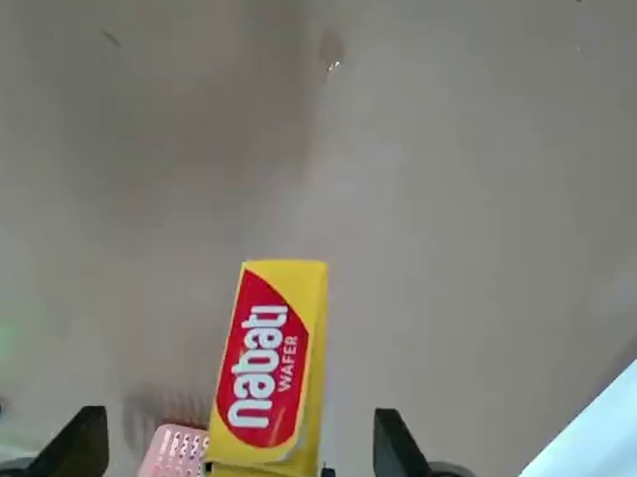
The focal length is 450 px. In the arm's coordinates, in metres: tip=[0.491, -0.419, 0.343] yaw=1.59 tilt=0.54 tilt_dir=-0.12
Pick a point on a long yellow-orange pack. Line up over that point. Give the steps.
Long yellow-orange pack: at (267, 413)
Going straight down, the gripper lands at: (292, 99)
Offset right in the picture ≈ 0.006 m (measured parallel to the ground, though from here the point appears left of the landing spot)
Offset up in the picture ≈ -0.028 m
Picture right, in the arm's axes = (cos(yaw), sin(yaw)) = (cos(1.59), sin(1.59)) = (-0.019, 1.000)
Picture up, in the arm's axes = (-sin(yaw), cos(yaw)) = (-1.000, -0.019)
Move = offset right × picture right + offset up × picture up = 0.006 × (-0.019, 1.000) + (-0.028) × (-1.000, -0.019) = (0.028, 0.007) m
Target = tip + move = (0.491, -0.419) + (0.028, 0.007) = (0.519, -0.412) m
Distance to move = √(0.028² + 0.007²) = 0.029 m
Lined up already (within 0.02 m)? 0.029 ≥ 0.02, so no
